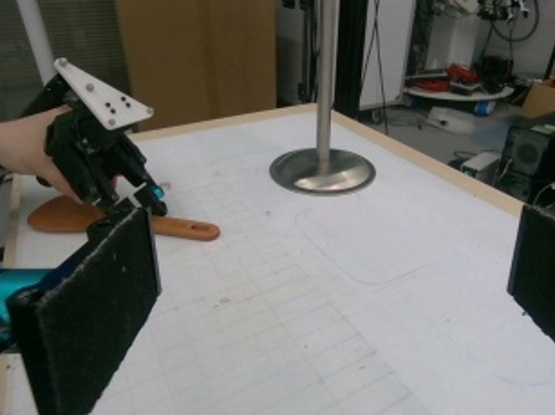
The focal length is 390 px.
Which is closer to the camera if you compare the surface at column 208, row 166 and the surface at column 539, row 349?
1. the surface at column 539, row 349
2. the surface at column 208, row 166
1
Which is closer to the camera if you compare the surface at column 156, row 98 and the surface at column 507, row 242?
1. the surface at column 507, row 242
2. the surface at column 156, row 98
1
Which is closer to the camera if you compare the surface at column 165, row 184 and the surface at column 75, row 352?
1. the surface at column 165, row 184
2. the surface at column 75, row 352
2
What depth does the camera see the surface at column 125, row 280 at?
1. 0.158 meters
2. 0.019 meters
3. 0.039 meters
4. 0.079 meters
4
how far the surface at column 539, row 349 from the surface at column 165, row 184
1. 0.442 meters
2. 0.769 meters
1
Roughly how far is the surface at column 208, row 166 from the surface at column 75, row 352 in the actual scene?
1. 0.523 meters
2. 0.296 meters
1
